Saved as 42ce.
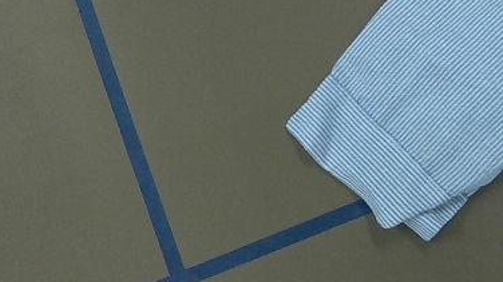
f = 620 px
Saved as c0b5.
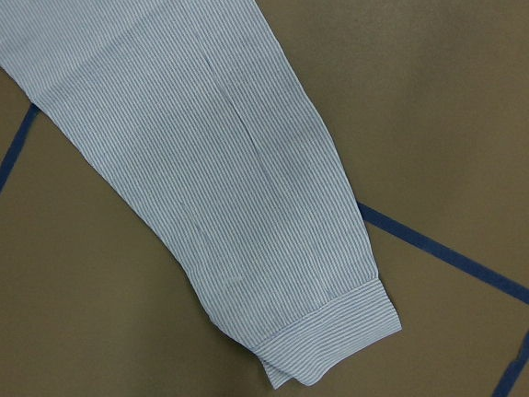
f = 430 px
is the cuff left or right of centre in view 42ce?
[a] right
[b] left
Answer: [a]
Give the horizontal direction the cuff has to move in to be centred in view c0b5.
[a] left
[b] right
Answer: [a]
